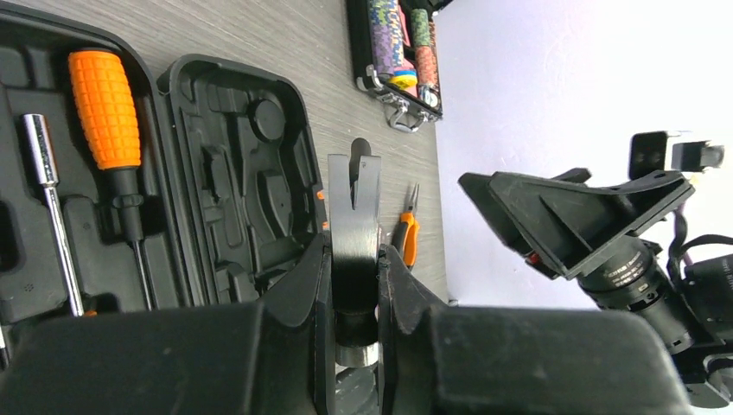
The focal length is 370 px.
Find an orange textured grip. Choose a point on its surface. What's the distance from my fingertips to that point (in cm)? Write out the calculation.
Where the fingertips would meet: pixel (358, 254), depth: about 14.9 cm
Orange textured grip: pixel (103, 94), depth: about 19.5 cm
Forward = object depth - fingertip depth = 19.5 - 14.9 = 4.6 cm
Right of the fingertips: about -13.6 cm
Down from the fingertips: about -7.8 cm
Straight-line distance = sqrt(forward^2 + right^2 + down^2) = sqrt(4.6^2 + (-13.6)^2 + (-7.8)^2) = 16.3 cm
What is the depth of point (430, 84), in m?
0.685
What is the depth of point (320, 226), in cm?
35.7
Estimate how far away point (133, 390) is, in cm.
3.0
